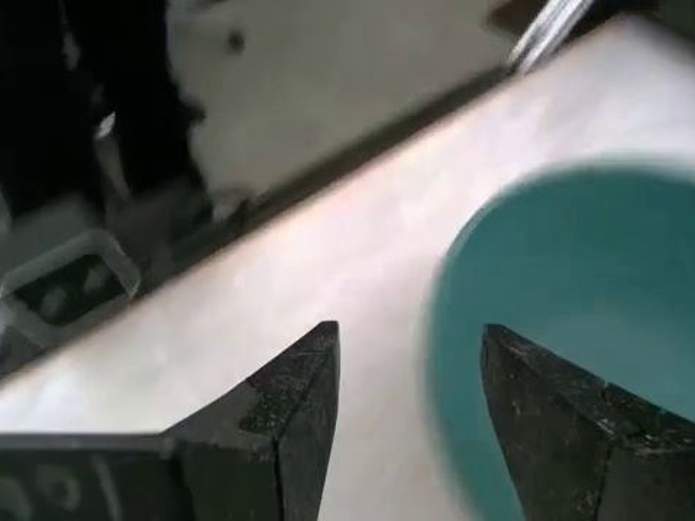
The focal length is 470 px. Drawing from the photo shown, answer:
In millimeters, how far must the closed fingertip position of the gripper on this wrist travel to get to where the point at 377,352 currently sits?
122

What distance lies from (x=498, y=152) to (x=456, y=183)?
43 millimetres

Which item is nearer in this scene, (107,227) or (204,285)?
(107,227)

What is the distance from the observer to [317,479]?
0.280ft

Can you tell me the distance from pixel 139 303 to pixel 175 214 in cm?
4.9

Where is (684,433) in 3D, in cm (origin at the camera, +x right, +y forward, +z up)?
(4.2, 5.6, -2.2)

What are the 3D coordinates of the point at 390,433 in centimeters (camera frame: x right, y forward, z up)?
(1.9, 20.7, -7.7)

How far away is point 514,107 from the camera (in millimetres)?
329

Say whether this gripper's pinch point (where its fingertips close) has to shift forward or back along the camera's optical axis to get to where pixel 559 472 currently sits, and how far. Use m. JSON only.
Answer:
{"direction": "back", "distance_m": 0.039}

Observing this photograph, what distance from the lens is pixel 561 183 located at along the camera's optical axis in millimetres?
173

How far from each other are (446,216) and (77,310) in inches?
7.68

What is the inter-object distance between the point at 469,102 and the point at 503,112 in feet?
0.08

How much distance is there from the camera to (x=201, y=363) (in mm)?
223

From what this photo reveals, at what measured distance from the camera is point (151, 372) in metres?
0.22

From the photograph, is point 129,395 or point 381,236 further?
point 381,236

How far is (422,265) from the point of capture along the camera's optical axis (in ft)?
0.84

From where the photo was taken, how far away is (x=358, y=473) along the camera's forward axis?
0.649 feet

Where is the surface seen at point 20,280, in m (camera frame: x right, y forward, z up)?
(-0.125, 0.183, -0.008)

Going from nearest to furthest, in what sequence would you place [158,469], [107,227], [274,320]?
[158,469], [107,227], [274,320]

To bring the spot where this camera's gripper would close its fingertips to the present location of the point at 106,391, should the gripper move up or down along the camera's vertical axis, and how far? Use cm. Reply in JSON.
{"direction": "down", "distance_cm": 4.1}

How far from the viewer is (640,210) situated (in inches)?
7.06

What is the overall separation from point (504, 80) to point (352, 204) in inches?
6.65

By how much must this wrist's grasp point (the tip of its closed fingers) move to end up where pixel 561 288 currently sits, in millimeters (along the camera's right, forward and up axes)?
(75, 83, 7)

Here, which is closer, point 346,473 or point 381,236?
point 346,473

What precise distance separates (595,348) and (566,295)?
2.5 centimetres

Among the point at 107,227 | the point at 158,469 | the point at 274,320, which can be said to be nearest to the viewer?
the point at 158,469

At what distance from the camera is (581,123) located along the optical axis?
1.057 feet
